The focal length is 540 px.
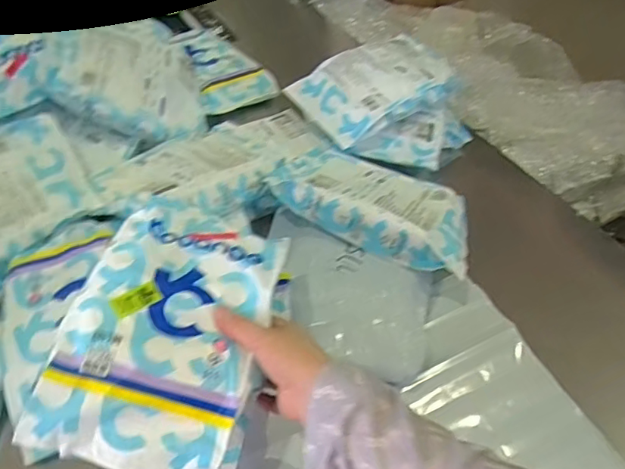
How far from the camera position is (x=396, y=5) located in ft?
8.68

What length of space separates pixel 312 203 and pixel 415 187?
0.577ft

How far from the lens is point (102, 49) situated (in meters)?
0.82

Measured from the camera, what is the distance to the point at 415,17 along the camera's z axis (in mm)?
2573

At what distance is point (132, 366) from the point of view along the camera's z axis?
1.508 feet

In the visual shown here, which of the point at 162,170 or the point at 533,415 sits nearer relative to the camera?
the point at 533,415

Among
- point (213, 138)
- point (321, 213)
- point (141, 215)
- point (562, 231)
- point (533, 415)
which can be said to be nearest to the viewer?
point (141, 215)

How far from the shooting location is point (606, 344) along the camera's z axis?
0.70 meters

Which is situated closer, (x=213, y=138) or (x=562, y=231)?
(x=213, y=138)

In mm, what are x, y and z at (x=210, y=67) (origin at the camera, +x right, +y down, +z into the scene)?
(-192, -315, 1028)

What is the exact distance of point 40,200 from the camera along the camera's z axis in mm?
676

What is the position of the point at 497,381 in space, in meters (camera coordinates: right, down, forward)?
(0.218, 0.174, 0.643)

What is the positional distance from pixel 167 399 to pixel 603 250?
0.75 m

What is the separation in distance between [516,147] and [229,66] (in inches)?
43.94

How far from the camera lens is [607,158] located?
1.87m

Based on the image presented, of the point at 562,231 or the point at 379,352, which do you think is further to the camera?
the point at 562,231

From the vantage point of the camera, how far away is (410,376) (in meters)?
0.60

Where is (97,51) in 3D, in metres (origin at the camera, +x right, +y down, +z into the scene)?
(-0.322, -0.273, 0.814)

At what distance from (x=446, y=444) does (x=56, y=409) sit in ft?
1.01

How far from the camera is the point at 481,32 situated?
2.44 metres

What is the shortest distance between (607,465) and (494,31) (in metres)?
2.41

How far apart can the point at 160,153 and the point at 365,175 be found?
0.977ft

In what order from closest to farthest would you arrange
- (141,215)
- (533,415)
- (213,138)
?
(141,215), (533,415), (213,138)
